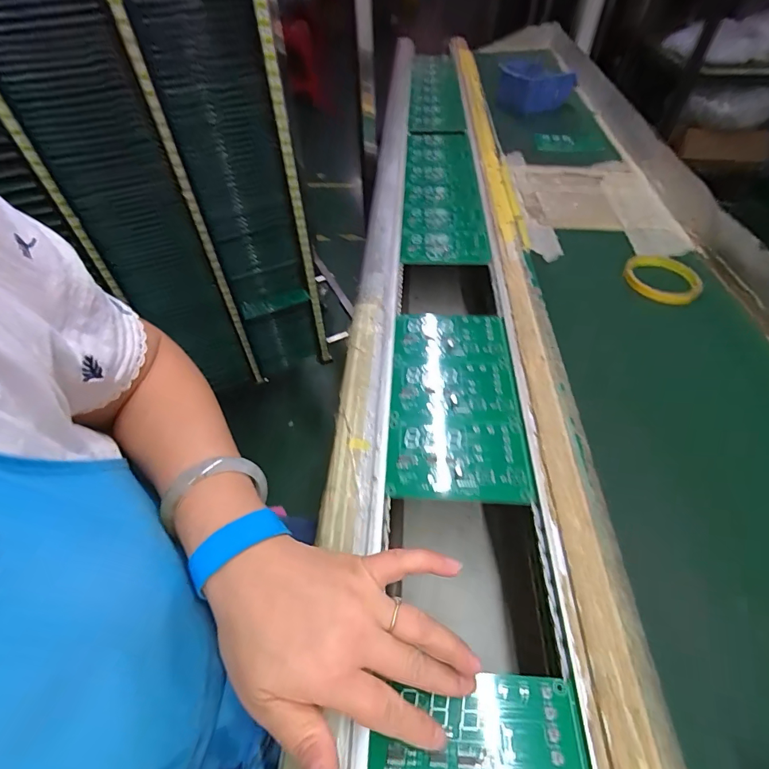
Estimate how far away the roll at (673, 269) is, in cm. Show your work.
Edges: (624, 267), (701, 293)
Actual size ≈ 10.0 cm
Apparent size = √((701 − 624)² + (293 − 267)²) = 81 px
Focal length ≈ 410 px
Distance = focal length × actual size ÷ apparent size = 410 × 10.0 ÷ 81 = 50.6 cm
